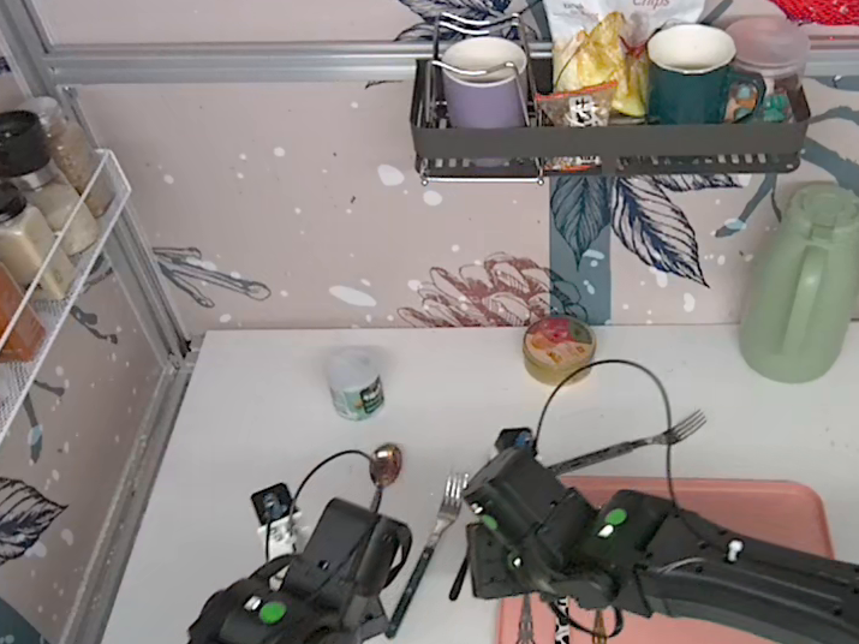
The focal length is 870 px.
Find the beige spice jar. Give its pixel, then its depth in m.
(12, 236), 0.770 m
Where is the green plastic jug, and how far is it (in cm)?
(797, 311), 103.1 cm
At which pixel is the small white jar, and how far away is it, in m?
(357, 376), 1.112 m
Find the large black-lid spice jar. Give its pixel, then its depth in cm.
(13, 143), 79.6 cm
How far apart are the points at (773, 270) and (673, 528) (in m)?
0.569
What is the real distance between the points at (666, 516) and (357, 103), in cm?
67.7
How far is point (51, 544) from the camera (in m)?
0.989
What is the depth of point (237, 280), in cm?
120.8
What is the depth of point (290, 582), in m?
0.615
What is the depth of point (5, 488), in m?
0.907
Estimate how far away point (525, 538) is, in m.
0.670
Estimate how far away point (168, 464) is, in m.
1.109
